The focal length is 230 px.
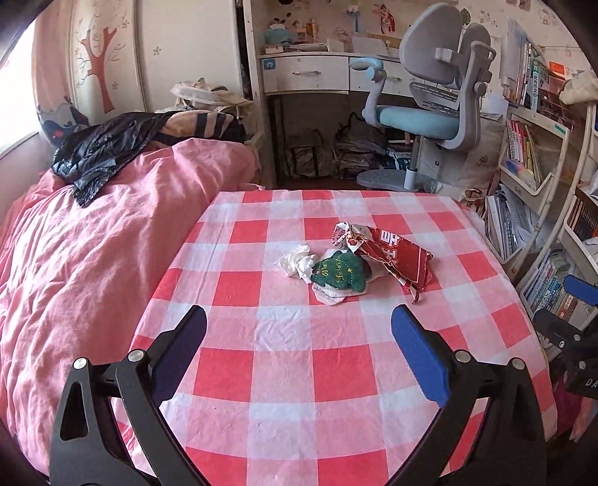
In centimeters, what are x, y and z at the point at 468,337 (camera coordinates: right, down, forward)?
(19.7, 10.8, 19.5)

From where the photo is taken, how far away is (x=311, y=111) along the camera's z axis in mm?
1448

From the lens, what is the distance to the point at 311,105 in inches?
56.06

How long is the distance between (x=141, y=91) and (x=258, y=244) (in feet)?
3.972

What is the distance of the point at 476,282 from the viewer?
24.9 cm

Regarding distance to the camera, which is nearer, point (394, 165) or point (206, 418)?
point (206, 418)

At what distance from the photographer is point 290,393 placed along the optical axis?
17.8 centimetres

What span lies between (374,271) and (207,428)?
0.249 m

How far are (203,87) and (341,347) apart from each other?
101.5cm

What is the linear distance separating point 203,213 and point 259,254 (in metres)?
0.164

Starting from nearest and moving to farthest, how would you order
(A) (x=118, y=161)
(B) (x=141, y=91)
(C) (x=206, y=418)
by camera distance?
(C) (x=206, y=418) → (A) (x=118, y=161) → (B) (x=141, y=91)

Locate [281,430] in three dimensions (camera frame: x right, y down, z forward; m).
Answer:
(-0.013, 0.159, 0.149)

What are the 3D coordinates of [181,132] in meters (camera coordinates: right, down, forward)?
(-0.361, -0.344, 0.592)

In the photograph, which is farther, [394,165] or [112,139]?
[394,165]

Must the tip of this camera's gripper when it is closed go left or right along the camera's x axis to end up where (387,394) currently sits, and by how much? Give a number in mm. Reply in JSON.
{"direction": "right", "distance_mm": 83}

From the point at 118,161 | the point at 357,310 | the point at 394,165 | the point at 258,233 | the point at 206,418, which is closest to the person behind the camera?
the point at 206,418

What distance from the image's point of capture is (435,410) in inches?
5.52

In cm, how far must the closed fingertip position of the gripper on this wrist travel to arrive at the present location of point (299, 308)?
12.6

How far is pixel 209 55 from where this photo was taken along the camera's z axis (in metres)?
0.760

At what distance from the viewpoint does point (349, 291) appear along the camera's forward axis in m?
0.254

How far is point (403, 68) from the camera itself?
2.655 feet

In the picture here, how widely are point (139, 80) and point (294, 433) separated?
146.1 cm

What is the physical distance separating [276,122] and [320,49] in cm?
50.2

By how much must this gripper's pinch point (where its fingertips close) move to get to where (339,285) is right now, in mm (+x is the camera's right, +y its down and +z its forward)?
(46, 10, 116)

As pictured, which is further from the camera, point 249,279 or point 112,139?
point 112,139

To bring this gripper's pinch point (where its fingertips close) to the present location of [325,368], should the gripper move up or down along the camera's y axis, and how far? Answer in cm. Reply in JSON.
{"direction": "down", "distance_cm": 8.4}

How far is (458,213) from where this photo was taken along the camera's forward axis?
14.47 inches
